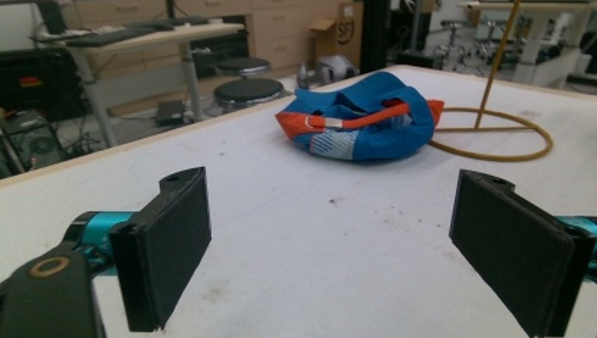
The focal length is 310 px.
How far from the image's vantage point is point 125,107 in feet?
7.739

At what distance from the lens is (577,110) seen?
1.498 ft

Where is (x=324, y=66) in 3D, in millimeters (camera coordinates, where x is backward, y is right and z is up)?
(-2525, 209, 826)

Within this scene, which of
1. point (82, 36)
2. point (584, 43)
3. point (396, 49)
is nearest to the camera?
point (82, 36)

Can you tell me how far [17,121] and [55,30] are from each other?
1.427ft

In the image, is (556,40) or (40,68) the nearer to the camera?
(40,68)

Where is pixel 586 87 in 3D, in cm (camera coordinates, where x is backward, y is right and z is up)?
(-258.7, 240.4, 68.6)

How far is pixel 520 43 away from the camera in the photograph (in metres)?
3.263

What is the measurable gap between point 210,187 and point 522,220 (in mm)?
275

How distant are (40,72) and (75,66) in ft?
0.669

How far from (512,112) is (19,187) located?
0.623 metres

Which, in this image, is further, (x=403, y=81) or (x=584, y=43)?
(x=584, y=43)

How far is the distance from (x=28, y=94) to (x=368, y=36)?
217.5 centimetres

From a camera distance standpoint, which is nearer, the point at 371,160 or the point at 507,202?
the point at 507,202

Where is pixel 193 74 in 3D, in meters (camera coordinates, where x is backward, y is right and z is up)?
(-1.940, -0.653, 0.591)

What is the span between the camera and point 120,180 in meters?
0.325

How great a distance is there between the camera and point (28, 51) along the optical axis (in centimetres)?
199.5

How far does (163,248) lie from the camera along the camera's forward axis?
2.78 inches

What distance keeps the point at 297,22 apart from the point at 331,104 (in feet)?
9.431

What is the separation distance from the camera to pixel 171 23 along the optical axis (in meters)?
1.641

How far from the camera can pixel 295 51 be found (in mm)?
3123

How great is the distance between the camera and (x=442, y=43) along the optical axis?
12.719 feet

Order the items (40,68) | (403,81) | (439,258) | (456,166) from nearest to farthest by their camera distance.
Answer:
(439,258), (456,166), (403,81), (40,68)
